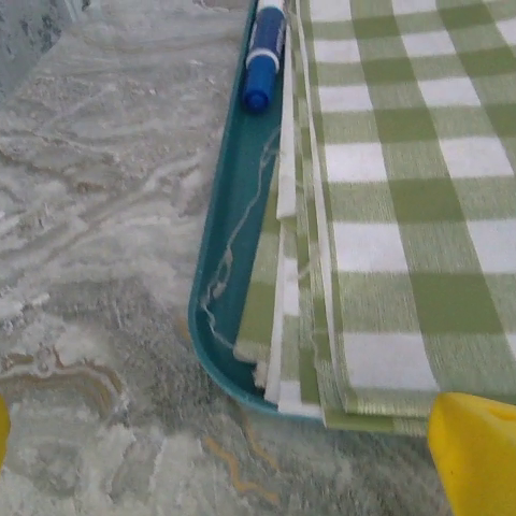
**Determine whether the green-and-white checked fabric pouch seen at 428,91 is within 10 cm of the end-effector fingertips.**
No

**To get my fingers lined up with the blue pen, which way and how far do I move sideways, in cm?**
2.8 cm right

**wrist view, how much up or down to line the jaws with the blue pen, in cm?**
7.9 cm up

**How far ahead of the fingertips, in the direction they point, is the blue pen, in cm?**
19.9 cm

